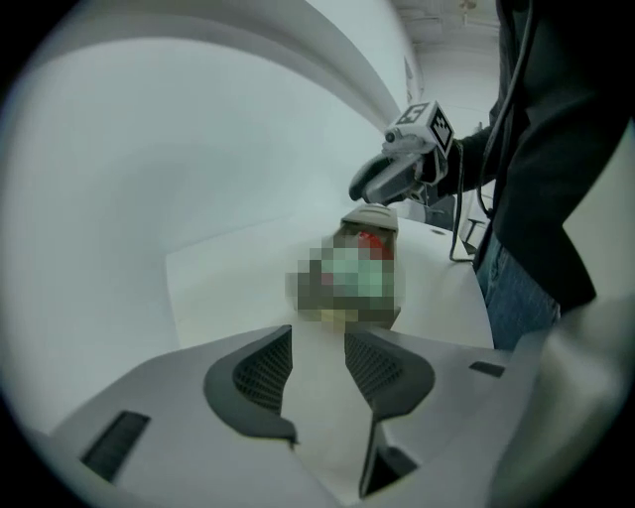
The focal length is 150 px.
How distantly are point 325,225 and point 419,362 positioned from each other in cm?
45.1

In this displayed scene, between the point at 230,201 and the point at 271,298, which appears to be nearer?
the point at 271,298

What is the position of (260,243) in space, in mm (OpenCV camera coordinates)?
(-139, -23, 348)

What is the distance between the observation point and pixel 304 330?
0.520 feet

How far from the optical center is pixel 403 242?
1.272 feet

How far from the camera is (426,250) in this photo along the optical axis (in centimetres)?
34.9

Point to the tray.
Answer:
[362, 282]

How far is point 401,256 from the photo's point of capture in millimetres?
316

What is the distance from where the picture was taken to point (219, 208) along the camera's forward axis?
0.367 meters

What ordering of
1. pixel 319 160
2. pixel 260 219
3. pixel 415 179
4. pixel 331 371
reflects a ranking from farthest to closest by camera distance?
pixel 319 160 → pixel 260 219 → pixel 415 179 → pixel 331 371

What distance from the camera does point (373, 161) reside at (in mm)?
219

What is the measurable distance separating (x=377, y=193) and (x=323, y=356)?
201 millimetres

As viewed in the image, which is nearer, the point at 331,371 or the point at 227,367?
the point at 227,367

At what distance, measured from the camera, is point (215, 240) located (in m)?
0.357

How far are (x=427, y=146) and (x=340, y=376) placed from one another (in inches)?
11.51

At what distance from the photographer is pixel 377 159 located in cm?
21.5

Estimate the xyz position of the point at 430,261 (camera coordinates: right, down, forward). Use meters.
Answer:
(0.262, 0.019, 0.302)

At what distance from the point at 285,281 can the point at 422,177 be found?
268 mm
